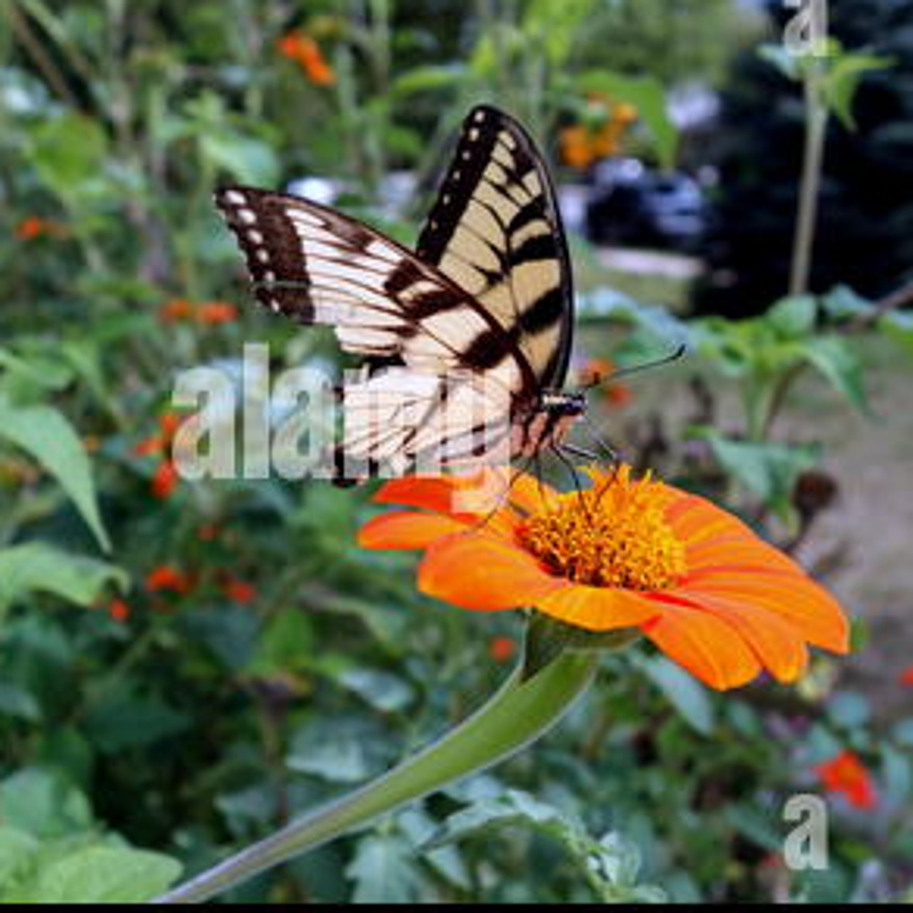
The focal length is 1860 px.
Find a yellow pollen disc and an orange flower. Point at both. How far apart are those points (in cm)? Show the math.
Yellow pollen disc: pixel (608, 536), depth: about 26.3 cm
Orange flower: pixel (617, 567), depth: about 25.9 cm
Gap in the image plane: about 0.4 cm
Depth gap = 26.3 - 25.9 = 0.4 cm
Distance = sqrt(gap in the image plane^2 + depth gap^2) = sqrt(0.4^2 + 0.4^2) = 0.6 cm
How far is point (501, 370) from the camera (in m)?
0.298
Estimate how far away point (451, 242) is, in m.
0.302
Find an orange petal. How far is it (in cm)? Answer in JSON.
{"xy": [780, 601], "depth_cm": 25.0}
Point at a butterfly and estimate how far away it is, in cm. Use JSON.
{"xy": [433, 307], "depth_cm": 29.4}
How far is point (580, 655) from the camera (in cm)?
23.8
